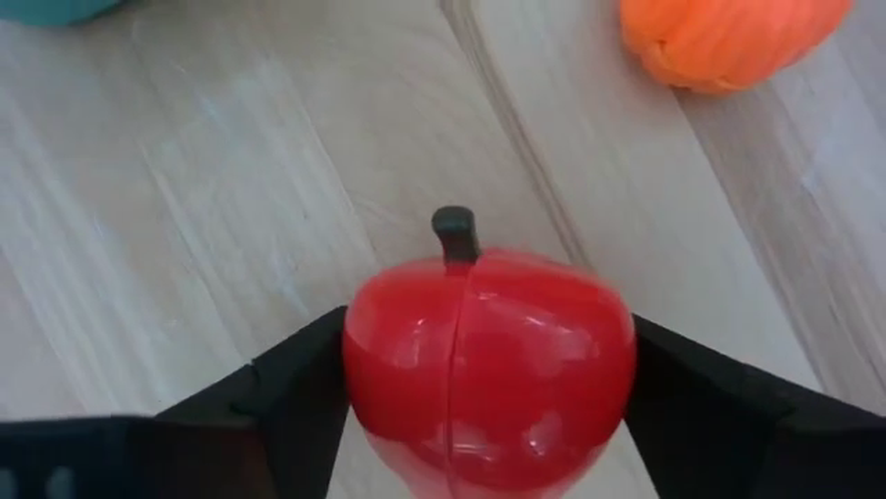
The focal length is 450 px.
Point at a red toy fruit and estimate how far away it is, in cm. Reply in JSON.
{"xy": [490, 348], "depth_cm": 7.0}
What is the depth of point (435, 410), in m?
0.07
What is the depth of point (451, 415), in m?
0.07
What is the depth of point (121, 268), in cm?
12.3
